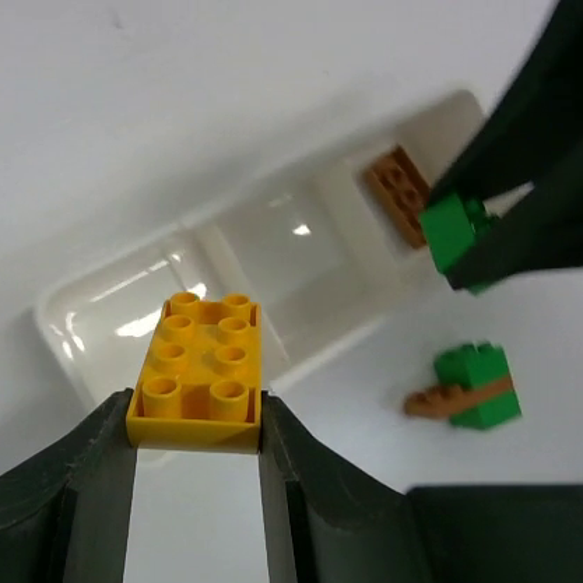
1. Suppose I mirror this picture across its vertical axis. Would the green lego located at x=470, y=366 then appear on the right or left?
left
2. Which side of the reddish-brown lego located at x=392, y=178, left or right from the camera's view, is farther from the yellow lego located at x=196, y=394 for a hand to reach in?
right
3. Suppose the picture is drawn on a screen starting at its top row. Which shows up first, the reddish-brown lego located at x=392, y=178 or the yellow lego located at x=196, y=394?
the reddish-brown lego
4. If the camera image is displayed rotated a half-turn, which side, right or left, would the yellow lego located at x=196, y=394 be on relative to the reddish-brown lego located at x=392, y=178?
right
5. A robot ignoring depth compares the image sizes of the green lego located at x=470, y=366 and the yellow lego located at x=196, y=394. Would it underestimate or overestimate the true size of the yellow lego located at x=196, y=394 relative to the green lego located at x=470, y=366?
overestimate
